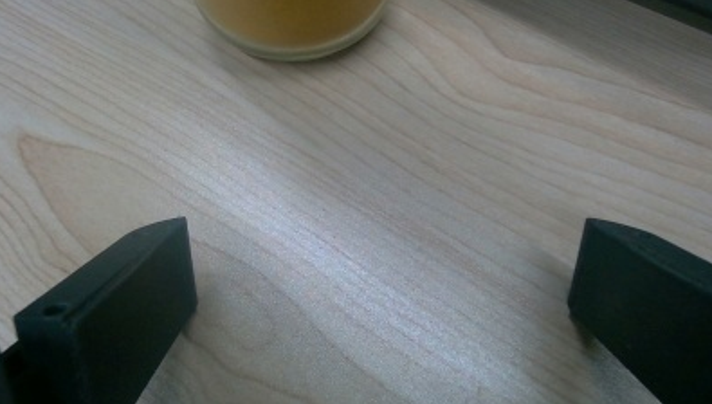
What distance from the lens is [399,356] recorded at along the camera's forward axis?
0.089 meters

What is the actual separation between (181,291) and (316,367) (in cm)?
3.4

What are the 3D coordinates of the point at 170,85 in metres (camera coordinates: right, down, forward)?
(-0.061, -0.038, 0.126)

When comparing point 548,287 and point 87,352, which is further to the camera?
point 548,287

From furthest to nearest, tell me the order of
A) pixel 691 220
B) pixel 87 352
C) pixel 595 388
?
pixel 691 220
pixel 595 388
pixel 87 352

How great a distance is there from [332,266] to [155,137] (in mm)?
67

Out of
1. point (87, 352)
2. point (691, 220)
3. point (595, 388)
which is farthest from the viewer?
point (691, 220)

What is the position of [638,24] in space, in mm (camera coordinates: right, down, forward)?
(101, -63, 142)

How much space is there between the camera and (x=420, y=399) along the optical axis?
0.280 feet

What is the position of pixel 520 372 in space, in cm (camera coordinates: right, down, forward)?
(3.7, 3.8, 8.8)

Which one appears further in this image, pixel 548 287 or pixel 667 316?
pixel 548 287

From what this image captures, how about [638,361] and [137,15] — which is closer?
[638,361]

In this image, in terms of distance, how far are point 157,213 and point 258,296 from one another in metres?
0.038

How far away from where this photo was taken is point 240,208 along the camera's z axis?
0.106 metres

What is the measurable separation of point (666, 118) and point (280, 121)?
119 millimetres

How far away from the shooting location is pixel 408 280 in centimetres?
9.8

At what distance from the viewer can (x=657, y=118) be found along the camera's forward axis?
0.123m

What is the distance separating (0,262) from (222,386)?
2.68 inches

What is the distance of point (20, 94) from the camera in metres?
0.124

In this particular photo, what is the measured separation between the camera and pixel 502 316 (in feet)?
0.308

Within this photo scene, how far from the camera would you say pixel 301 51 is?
120 mm

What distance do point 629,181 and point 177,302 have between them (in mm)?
121

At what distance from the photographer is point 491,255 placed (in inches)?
3.98
